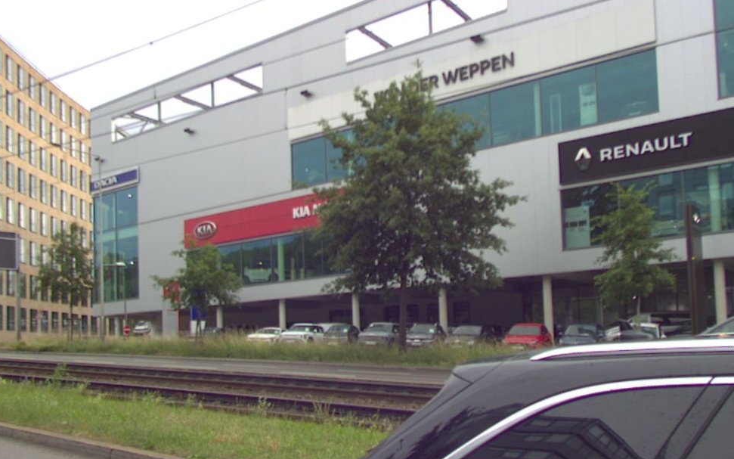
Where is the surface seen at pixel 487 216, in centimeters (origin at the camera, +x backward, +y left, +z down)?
(-2780, -435, -42)

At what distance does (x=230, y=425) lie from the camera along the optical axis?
9064mm

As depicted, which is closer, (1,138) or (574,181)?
(574,181)

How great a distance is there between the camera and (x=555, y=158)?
37.5 meters

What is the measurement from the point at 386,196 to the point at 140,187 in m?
30.5

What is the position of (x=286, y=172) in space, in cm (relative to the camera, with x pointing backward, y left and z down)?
(-4864, 522, -349)

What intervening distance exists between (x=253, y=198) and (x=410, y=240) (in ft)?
78.6

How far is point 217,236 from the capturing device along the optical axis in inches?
2030

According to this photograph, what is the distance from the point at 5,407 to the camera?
10974 millimetres

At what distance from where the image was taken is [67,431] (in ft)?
29.0

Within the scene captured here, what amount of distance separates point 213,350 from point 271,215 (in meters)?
14.5

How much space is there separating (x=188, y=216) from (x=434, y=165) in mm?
30162

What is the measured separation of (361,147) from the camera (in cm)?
3174

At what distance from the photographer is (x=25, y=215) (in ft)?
250

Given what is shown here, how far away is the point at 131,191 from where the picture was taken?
191ft

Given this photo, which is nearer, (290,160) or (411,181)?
(411,181)

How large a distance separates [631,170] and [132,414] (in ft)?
97.9

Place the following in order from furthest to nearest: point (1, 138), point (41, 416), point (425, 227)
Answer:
point (1, 138), point (425, 227), point (41, 416)

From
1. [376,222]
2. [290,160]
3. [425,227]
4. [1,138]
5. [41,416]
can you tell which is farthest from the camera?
[1,138]

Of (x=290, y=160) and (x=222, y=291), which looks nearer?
(x=222, y=291)

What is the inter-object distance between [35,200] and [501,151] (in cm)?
5787

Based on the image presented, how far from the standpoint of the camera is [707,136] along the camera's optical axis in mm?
33173

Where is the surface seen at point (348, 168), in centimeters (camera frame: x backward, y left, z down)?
(-3177, 79, -244)
